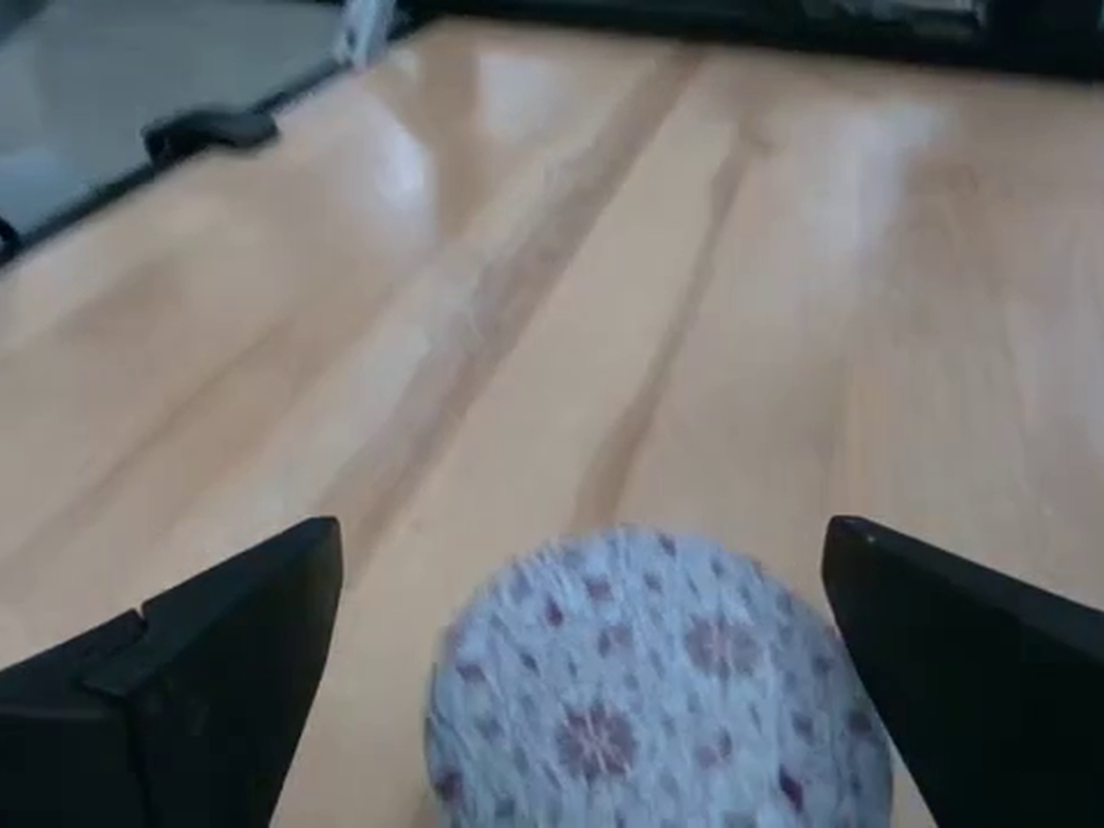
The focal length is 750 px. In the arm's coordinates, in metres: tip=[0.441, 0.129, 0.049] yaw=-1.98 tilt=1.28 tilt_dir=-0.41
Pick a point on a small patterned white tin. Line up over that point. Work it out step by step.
Small patterned white tin: at (654, 677)
Going straight down, the gripper lands at: (569, 717)
Gap right in the picture: about 0.007 m
Gap up in the picture: about -0.022 m (measured in the arm's xy plane; from this camera angle, the point appears above the landing spot)
Picture right, in the arm's axes = (cos(yaw), sin(yaw)) = (cos(-1.98), sin(-1.98)) = (-0.398, -0.917)
Picture up, in the arm's axes = (-sin(yaw), cos(yaw)) = (0.917, -0.398)
Move = gap right * picture right + gap up * picture up = 0.007 * (-0.398, -0.917) + (-0.022) * (0.917, -0.398) = (-0.023, 0.002) m
New position = tip + move = (0.441, 0.129) + (-0.023, 0.002) = (0.418, 0.131) m
Distance to move = sqrt((-0.023)^2 + 0.002^2) = 0.023 m
Lined up already (within 0.02 m)? 0.023 >= 0.02, so no
